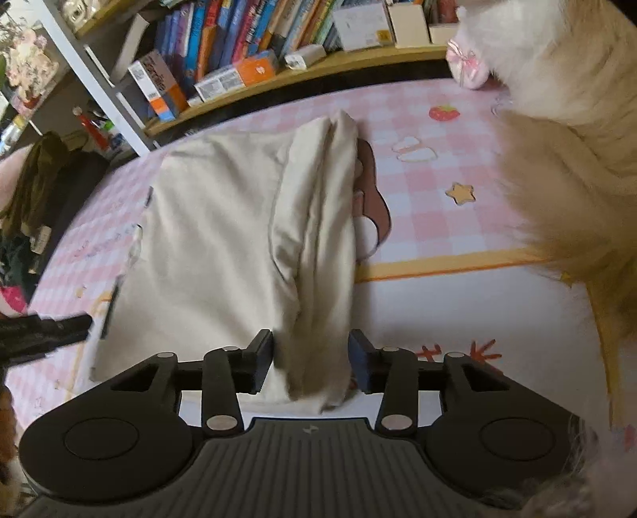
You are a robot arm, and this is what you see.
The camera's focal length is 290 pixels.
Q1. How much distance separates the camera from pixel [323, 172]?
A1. 10.0 in.

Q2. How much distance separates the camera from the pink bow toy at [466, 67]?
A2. 10.7 in.

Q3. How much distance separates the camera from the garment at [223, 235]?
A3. 10.0 in.

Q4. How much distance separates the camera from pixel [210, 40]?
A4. 15.6 in.

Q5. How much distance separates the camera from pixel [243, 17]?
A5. 14.2 in.

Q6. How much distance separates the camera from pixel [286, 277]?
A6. 7.5 in.

